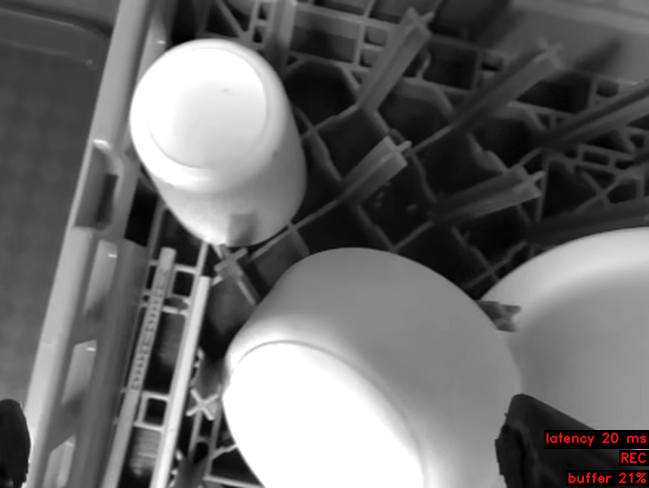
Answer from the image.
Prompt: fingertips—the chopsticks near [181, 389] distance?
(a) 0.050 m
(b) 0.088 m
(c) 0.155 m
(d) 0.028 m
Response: c

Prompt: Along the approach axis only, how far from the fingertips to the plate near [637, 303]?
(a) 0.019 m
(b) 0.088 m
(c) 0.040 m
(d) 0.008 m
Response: b

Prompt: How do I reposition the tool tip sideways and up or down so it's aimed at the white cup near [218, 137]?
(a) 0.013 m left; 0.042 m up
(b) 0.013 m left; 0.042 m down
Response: a

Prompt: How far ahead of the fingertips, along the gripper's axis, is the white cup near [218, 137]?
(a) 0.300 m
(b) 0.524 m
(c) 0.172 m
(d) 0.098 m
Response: d

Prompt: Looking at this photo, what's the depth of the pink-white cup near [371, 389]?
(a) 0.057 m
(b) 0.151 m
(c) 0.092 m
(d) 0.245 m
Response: b

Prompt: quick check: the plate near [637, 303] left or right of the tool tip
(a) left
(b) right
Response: b

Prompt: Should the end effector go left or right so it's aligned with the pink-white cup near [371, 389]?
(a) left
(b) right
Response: b

